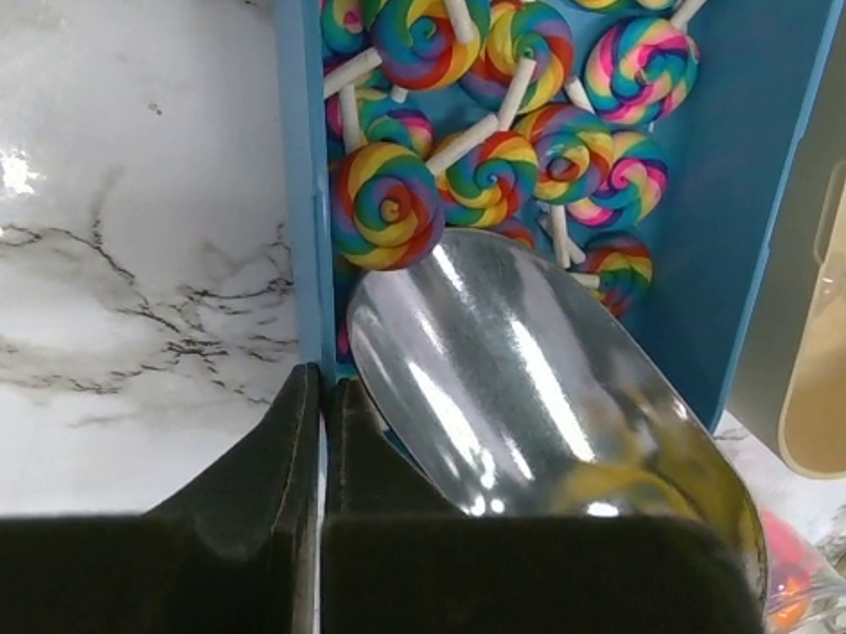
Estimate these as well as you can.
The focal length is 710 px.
In which lateral direction, left or right, does the tiny rainbow swirl candies @ x=507, y=36 sit relative to the gripper?
right

What's the left-right separation from the fingertips to the blue plastic tray @ x=794, y=135?
right: 9.3 cm

Robot self-check: advance 6.2 cm in gripper direction; still short of the blue plastic tray @ x=794, y=135?
nope

